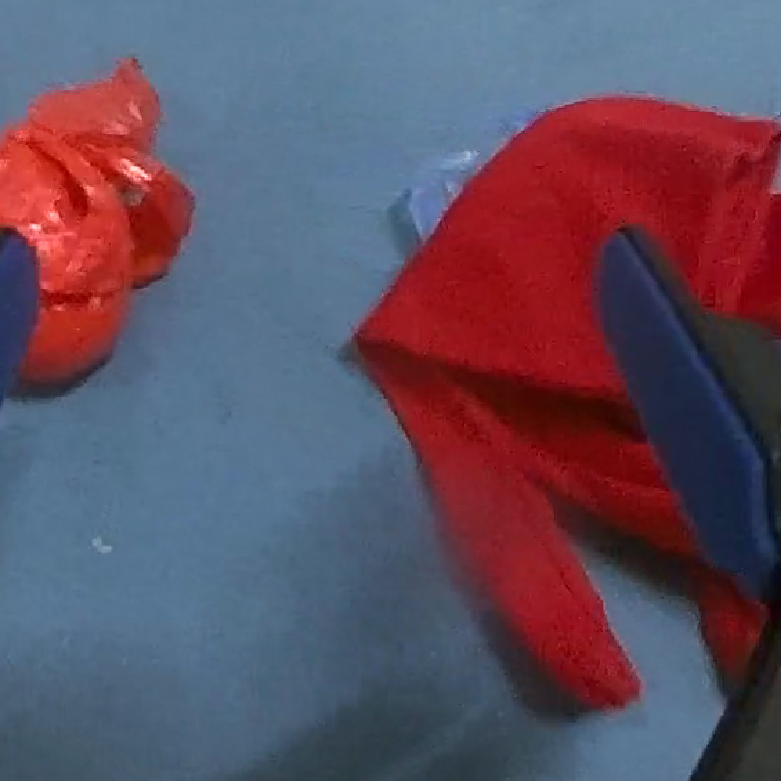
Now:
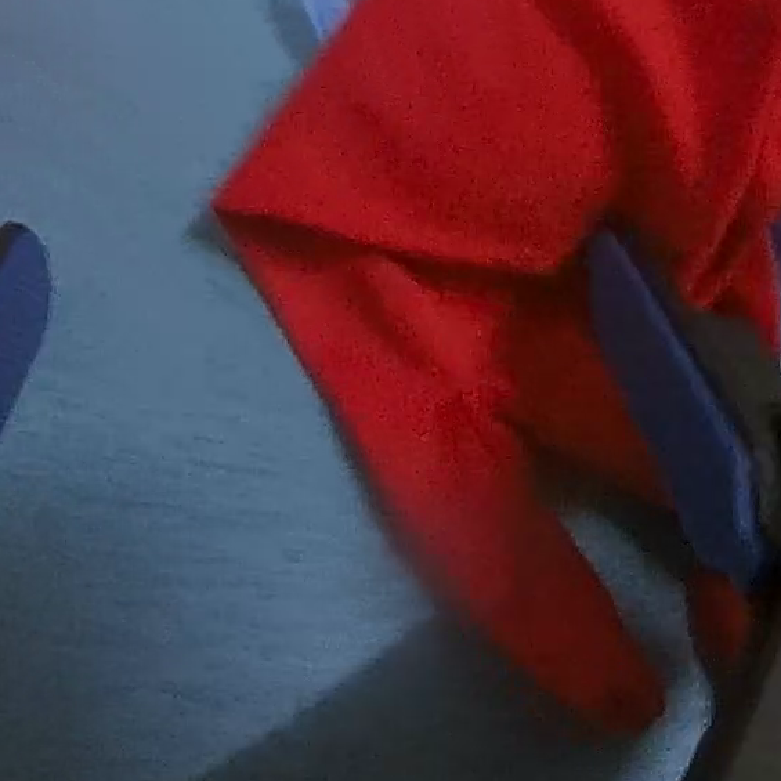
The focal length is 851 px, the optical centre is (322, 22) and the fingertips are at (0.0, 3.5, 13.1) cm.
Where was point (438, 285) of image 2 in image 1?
[498, 400]
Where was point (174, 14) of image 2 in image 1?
[322, 222]
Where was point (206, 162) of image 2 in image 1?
[347, 324]
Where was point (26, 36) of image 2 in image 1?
[218, 239]
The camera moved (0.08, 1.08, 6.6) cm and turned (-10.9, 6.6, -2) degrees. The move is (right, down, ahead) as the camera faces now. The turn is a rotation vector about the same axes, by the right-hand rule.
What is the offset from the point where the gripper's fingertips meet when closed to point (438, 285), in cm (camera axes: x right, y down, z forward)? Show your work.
Match in image 1: (498, 400)
Lens distortion: too large to triangulate
Depth by eye ≈ 11.5 cm
Right of the camera = (x - centre x) × depth / focal length = (438 - 322) × 11.5 / 851 = 1.6 cm
Down from the camera = (y - centre y) × depth / focal length = (285 - 22) × 11.5 / 851 = 3.6 cm
From the fingertips = (right, down, depth) - fingertips = (1.6, 3.6, 11.5) - (0.0, 3.5, 13.1) = (1.6, 0.1, -1.6) cm
Between the fingers? yes
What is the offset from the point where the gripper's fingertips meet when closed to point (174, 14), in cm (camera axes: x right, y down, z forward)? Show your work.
Match in image 1: (322, 222)
Lens distortion: small
With the camera's turn undone = (322, 222) rotated by (10.9, -6.6, 2) degrees = (220, 55)
Disparity in x = 220 - 174 = 46 px
Pixels from centre = 220 - 322 = -102 px
Depth = (focal length × move right - pixels from centre × move ahead) / disparity = (851 × 0.08 - (-102) × 6.6) / 46 = (68.08 - (-673.2)) / 46 = 741.28 / 46 = 16.1 cm
Right of the camera = (x - centre x) × depth / focal length = (174 - 322) × 16.1 / 851 = -2.8 cm
Down from the camera = (y - centre y) × depth / focal length = (14 - 22) × 16.1 / 851 = -0.2 cm
From the fingertips = (right, down, depth) - fingertips = (-2.8, -0.2, 16.1) - (0.0, 3.5, 13.1) = (-2.8, -3.7, 3.0) cm
Between the fingers? no
